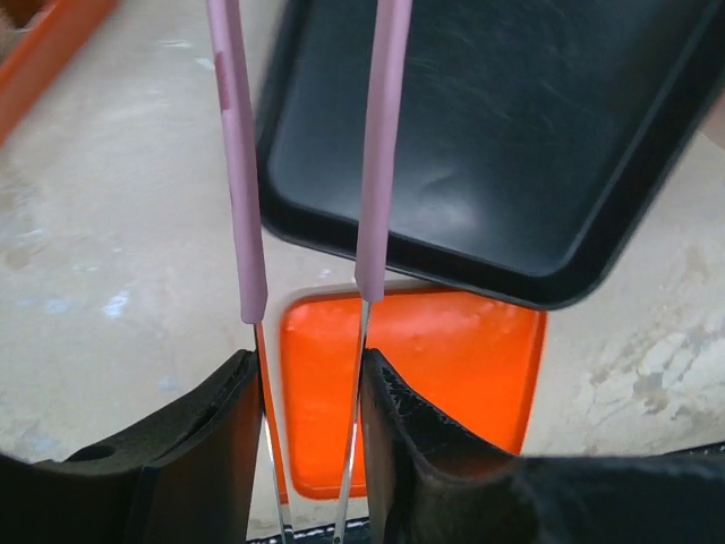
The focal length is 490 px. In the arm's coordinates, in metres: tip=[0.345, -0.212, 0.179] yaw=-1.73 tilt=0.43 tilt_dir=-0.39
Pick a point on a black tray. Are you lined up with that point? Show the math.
Black tray: pixel (561, 90)
Where the gripper would land: (295, 216)
Offset right in the picture ≈ 0.156 m
Offset up in the picture ≈ 0.071 m
Picture right, in the arm's axes = (cos(yaw), sin(yaw)) = (cos(-1.73), sin(-1.73)) = (-0.159, -0.987)
Picture up, in the arm's axes = (-sin(yaw), cos(yaw)) = (0.987, -0.159)
Move = offset right · picture right + offset up · picture up = 0.156 · (-0.159, -0.987) + 0.071 · (0.987, -0.159) = (0.045, -0.165) m
Goal = tip + move = (0.345, -0.212) + (0.045, -0.165) = (0.390, -0.377) m
Length of the move = √(0.045² + (-0.165)²) = 0.171 m
Lined up (within 0.02 m)? 0.171 ≥ 0.02, so no
